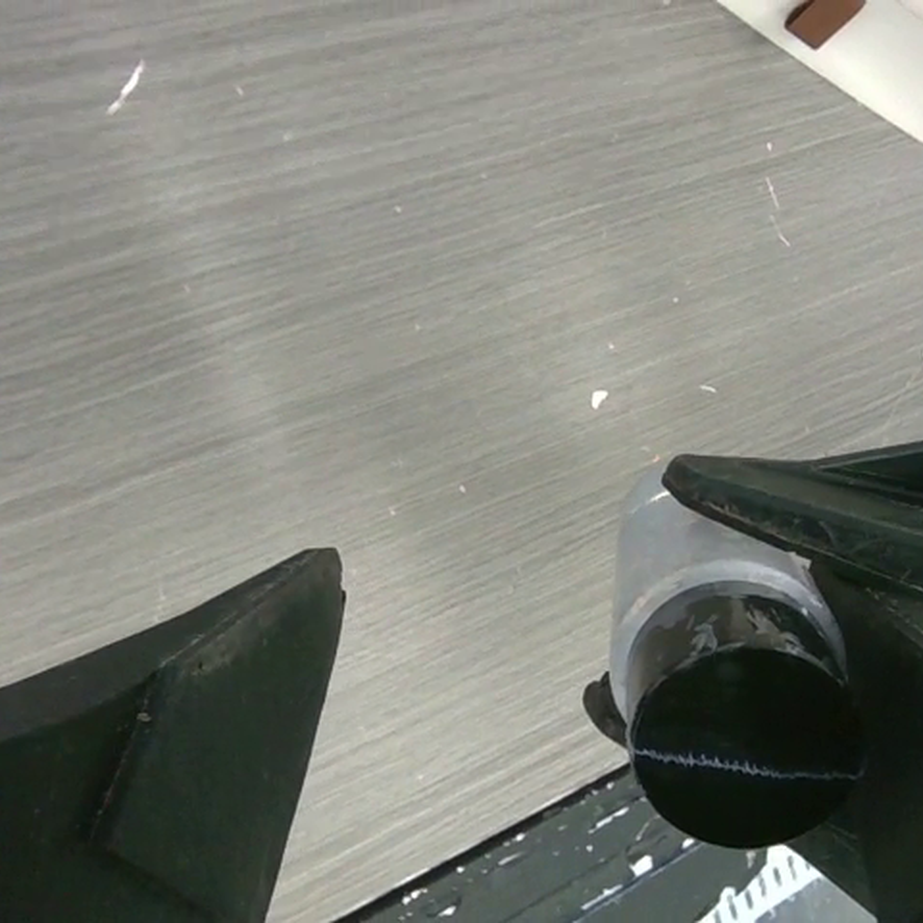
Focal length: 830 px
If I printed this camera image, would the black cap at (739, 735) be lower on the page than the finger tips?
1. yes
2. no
1
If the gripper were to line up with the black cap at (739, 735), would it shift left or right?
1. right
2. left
1
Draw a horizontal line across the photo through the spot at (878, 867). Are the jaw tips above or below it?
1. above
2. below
1
